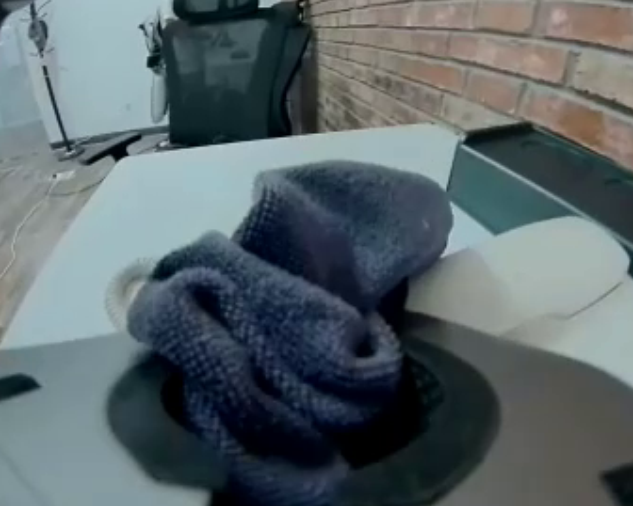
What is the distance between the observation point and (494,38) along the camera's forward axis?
12.19 inches

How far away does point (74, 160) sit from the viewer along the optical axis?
2290 mm

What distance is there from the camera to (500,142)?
0.278 meters

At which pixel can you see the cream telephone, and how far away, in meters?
(530, 271), 0.124 meters

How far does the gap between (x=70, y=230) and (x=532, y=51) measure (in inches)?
24.98

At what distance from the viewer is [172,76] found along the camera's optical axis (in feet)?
2.784

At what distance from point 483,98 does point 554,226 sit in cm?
36.4

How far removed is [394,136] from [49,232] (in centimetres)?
216.0

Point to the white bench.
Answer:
(172, 187)

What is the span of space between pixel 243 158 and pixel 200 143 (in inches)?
26.66

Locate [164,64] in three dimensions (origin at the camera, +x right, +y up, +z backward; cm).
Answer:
(-58.8, 67.6, -83.1)

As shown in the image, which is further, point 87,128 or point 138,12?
point 87,128

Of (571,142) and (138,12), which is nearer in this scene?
(571,142)

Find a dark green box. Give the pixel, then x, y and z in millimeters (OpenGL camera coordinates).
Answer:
(575, 187), at (235, 42, -204)

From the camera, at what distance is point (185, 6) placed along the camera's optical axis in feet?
2.339

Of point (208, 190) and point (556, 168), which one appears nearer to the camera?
point (556, 168)

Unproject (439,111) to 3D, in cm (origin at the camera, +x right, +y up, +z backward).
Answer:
(25.4, 27.1, -49.7)

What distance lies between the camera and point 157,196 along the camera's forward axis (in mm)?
332

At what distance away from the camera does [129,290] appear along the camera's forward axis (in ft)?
0.718

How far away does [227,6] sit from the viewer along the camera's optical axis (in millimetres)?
707

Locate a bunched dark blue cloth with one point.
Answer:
(306, 283)
